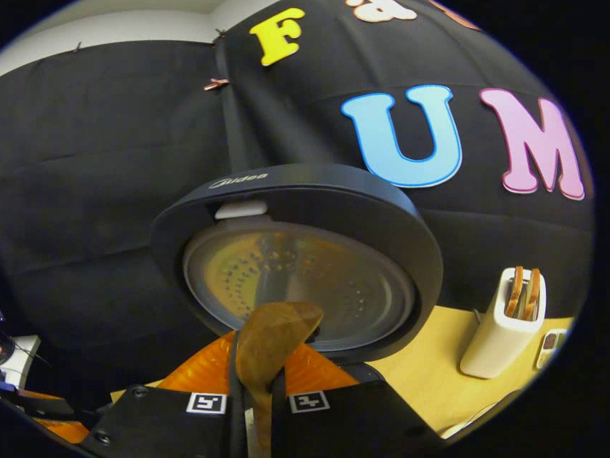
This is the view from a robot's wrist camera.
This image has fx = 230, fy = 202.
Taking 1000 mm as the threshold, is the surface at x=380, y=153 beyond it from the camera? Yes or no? no
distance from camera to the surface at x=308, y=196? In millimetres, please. about 104 mm
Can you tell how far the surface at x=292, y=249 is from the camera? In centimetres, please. about 13.9 cm
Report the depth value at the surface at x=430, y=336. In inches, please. about 16.5 in
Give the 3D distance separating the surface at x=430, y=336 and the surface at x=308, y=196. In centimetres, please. about 53.2 cm
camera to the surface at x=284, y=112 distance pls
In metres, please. about 0.639 m
